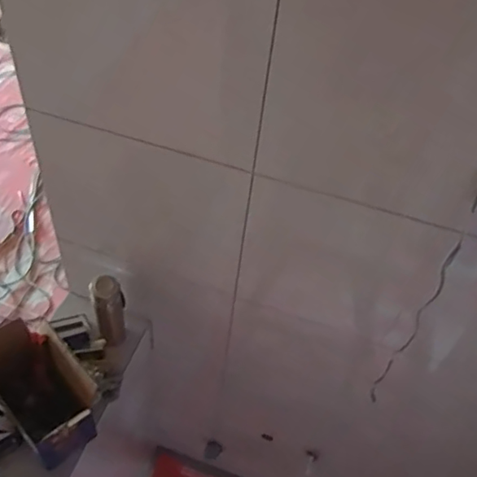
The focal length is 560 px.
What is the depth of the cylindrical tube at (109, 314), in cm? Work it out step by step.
Opposite edges: (101, 275), (118, 345)
Physical size ≈ 18.0 cm
Apparent size = sqrt((118 - 101)^2 + (345 - 275)^2) = 72 px
Depth = focal length * physical size / apparent size = 560 * 18.0 / 72 = 140.0 cm
